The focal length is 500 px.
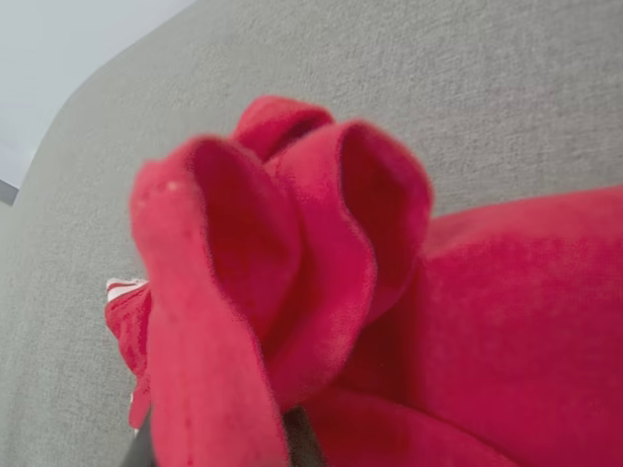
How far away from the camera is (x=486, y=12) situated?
0.209 meters

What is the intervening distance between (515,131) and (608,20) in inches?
1.75

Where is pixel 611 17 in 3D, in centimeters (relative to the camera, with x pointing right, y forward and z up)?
(9.4, 17.8, 6.8)

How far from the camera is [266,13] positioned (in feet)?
1.089

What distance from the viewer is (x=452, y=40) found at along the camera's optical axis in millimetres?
212

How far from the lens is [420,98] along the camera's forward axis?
20.6 centimetres

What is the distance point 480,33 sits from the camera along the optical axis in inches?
8.11

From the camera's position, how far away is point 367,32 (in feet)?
0.810

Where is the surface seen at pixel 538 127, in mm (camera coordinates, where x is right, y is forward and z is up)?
(70, 172, 33)

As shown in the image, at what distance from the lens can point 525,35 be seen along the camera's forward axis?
7.61 inches

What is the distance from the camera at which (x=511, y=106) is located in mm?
182

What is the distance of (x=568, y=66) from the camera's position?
0.581 feet

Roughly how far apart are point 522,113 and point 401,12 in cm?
9.1

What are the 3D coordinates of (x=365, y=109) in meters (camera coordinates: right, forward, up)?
(0.022, 0.221, 0.051)
